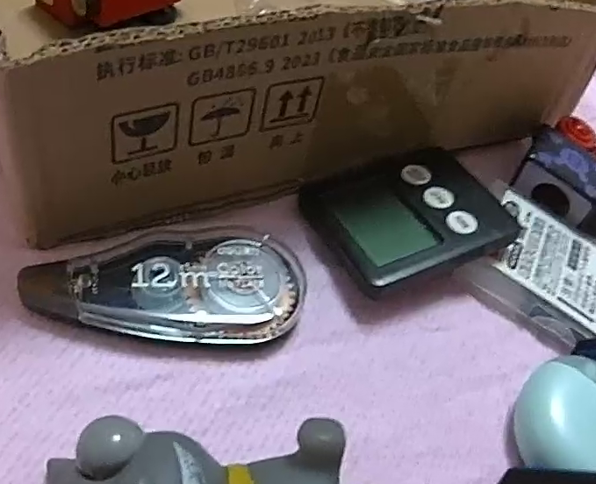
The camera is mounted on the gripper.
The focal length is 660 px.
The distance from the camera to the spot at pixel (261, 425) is 7 inches.
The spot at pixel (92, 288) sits 7 inches from the camera.
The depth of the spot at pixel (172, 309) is 7 inches.
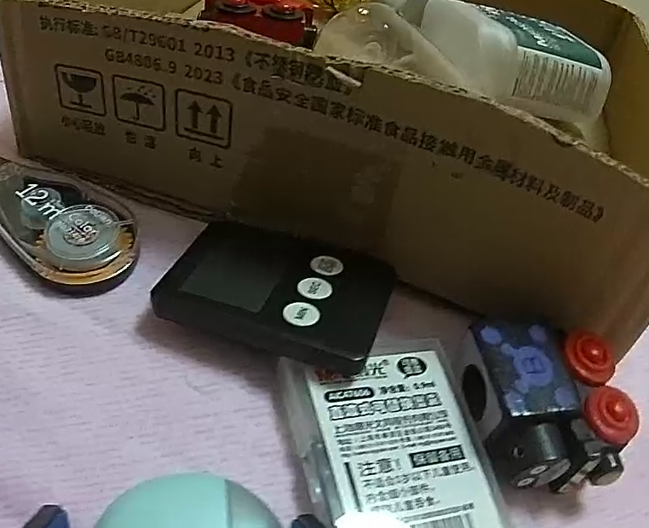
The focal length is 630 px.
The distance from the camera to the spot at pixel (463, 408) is 7 inches.
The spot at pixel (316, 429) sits 7 inches from the camera.
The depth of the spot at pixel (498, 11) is 12 inches.
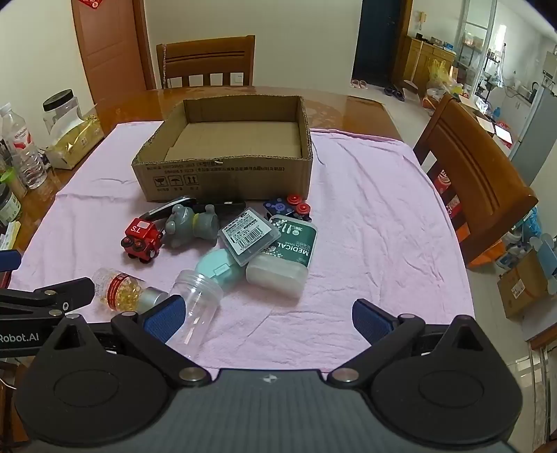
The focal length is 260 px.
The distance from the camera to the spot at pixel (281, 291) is 11 inches.
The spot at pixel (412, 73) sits 105 inches from the camera.
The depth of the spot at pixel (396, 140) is 20 inches.
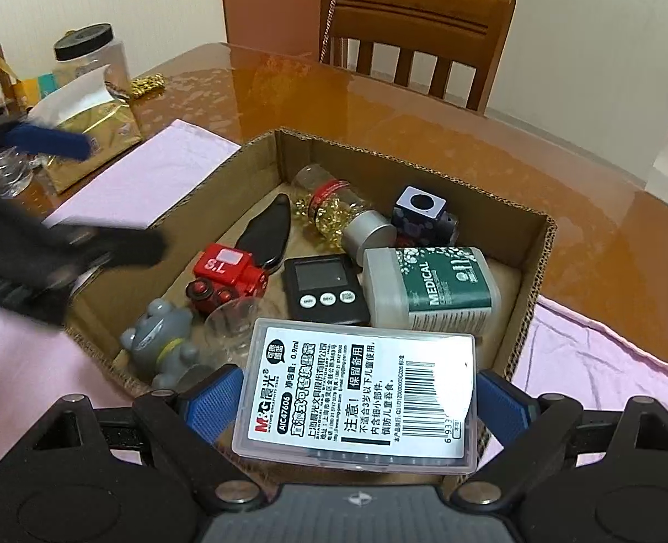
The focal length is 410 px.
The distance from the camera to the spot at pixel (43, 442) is 3 inches.
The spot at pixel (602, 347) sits 11 inches from the camera.
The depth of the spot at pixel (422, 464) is 5 inches.
